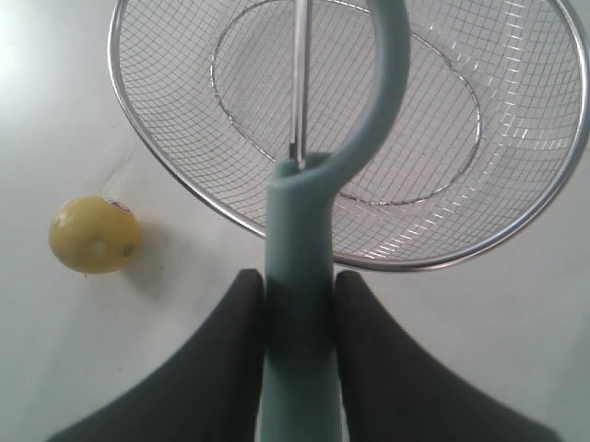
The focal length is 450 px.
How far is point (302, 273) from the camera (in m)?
0.111
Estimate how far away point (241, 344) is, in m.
0.084
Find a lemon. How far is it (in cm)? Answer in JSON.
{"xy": [95, 235], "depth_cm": 31.3}
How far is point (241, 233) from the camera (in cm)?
32.7
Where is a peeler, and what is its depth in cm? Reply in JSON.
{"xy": [300, 231], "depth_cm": 11.0}
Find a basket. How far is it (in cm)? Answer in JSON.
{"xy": [415, 265], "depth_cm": 22.4}
